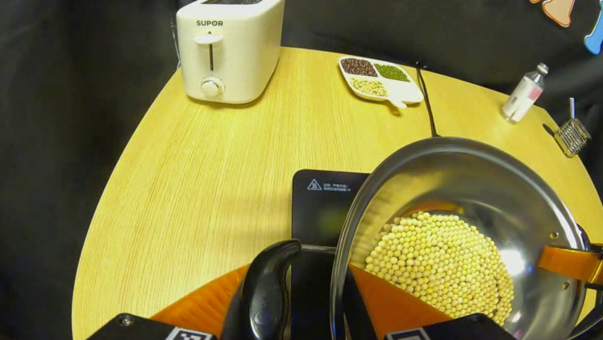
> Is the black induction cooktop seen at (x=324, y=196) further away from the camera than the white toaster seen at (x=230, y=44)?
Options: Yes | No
No
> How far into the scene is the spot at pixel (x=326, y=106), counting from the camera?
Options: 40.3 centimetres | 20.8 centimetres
40.3 centimetres
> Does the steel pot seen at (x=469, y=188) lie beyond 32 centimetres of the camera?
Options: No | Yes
No
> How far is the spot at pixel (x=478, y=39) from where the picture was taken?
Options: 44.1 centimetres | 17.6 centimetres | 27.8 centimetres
44.1 centimetres
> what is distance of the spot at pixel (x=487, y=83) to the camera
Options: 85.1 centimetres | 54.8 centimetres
54.8 centimetres
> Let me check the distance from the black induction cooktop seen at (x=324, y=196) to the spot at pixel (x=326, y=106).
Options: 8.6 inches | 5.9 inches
8.6 inches
